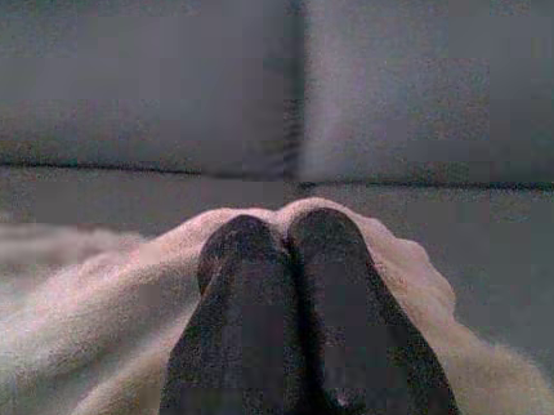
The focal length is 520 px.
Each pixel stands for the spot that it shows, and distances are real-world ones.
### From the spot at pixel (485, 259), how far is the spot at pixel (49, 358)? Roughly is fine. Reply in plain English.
Taking depth into account, the spot at pixel (485, 259) and the spot at pixel (49, 358) are 0.50 m apart.

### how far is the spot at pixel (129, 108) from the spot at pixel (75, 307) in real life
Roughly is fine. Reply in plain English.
The spot at pixel (75, 307) and the spot at pixel (129, 108) sit about 0.61 m from each other.

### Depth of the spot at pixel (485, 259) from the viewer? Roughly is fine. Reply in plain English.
Looking through the camera, the spot at pixel (485, 259) is about 0.53 m away.

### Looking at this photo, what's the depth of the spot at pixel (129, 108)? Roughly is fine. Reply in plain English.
The distance between the lens and the spot at pixel (129, 108) is 0.67 m.

